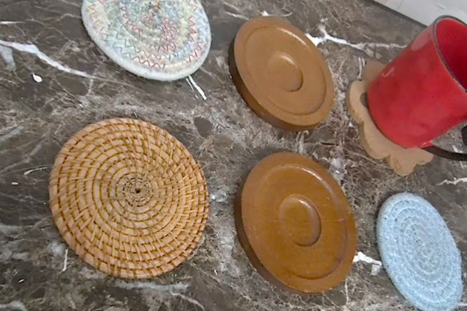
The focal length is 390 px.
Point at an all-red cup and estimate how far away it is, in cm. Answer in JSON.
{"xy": [436, 86], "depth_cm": 33.2}
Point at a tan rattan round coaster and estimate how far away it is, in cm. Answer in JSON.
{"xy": [129, 186], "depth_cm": 26.0}
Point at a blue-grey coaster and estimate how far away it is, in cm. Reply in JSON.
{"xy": [421, 258], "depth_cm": 35.9}
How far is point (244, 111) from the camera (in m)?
0.334
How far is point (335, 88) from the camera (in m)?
0.397
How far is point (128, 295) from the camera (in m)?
0.241
